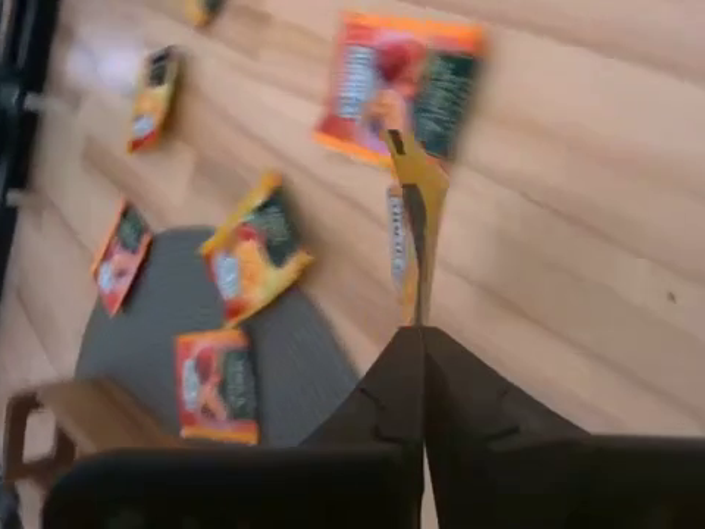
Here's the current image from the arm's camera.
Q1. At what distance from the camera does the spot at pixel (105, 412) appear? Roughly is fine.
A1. Approx. 340 millimeters.

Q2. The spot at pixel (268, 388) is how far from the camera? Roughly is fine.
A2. Approx. 266 millimeters.

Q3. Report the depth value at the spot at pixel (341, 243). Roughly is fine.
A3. Approx. 237 millimeters.

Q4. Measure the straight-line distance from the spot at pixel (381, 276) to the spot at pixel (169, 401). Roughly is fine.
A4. Approx. 199 millimeters.

